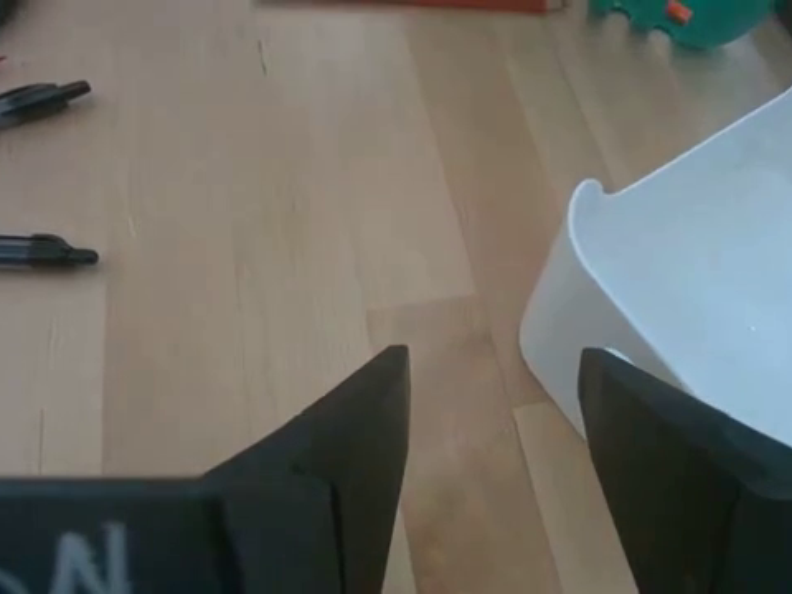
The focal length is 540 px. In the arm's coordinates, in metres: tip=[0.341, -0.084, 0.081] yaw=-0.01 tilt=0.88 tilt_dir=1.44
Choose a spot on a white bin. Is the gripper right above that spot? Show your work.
White bin: pixel (768, 271)
Going straight down, the gripper lands at: (434, 477)
Error right in the picture ~ 0.153 m
Error up in the picture ~ 0.095 m
Picture right, in the arm's axes = (cos(yaw), sin(yaw)) = (cos(-0.01), sin(-0.01)) = (1.000, -0.010)
Picture up, in the arm's axes = (-sin(yaw), cos(yaw)) = (0.010, 1.000)
Move = error right * picture right + error up * picture up = 0.153 * (1.000, -0.010) + 0.095 * (0.010, 1.000) = (0.154, 0.093) m
Target = tip + move = (0.341, -0.084) + (0.154, 0.093) = (0.495, 0.009) m
Distance to move = sqrt(0.154**2 + 0.093**2) = 0.180 m
Lined up (within 0.02 m)? 0.180 >= 0.02, so no
